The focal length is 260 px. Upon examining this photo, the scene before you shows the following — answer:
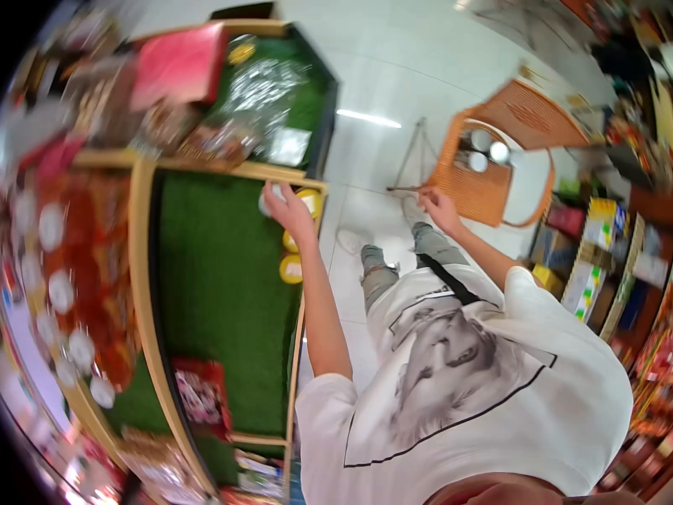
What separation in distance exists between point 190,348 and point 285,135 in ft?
2.745

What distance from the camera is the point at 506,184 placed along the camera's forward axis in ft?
3.127

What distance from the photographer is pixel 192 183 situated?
0.690 m

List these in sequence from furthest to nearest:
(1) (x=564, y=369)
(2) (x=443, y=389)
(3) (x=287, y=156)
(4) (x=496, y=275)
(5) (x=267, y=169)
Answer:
(3) (x=287, y=156) > (5) (x=267, y=169) > (4) (x=496, y=275) > (2) (x=443, y=389) > (1) (x=564, y=369)

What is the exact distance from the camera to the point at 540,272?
127.7 cm

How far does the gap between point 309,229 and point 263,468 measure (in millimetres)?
1416

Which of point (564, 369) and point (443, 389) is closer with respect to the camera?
point (564, 369)

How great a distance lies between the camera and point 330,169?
50.98 inches

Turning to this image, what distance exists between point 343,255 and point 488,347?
120.3 cm

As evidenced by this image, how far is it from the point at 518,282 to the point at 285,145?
0.721 meters

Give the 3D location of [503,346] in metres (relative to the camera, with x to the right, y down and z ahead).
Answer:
(0.178, 0.104, 0.223)

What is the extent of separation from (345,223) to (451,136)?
2.522 feet

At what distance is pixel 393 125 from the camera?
259.4cm

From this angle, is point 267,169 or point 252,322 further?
point 252,322

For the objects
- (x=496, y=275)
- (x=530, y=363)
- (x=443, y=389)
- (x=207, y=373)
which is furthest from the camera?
(x=207, y=373)

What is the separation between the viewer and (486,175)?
93.8 centimetres

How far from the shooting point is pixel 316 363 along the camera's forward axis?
434 millimetres

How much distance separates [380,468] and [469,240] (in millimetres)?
459

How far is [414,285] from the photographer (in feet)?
1.917

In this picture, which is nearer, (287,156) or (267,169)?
(267,169)

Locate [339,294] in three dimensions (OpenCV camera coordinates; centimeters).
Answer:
(1.5, 23.9, 148.2)

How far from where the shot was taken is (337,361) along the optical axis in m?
0.433

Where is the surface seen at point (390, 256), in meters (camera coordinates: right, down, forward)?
(0.291, 0.022, 1.367)
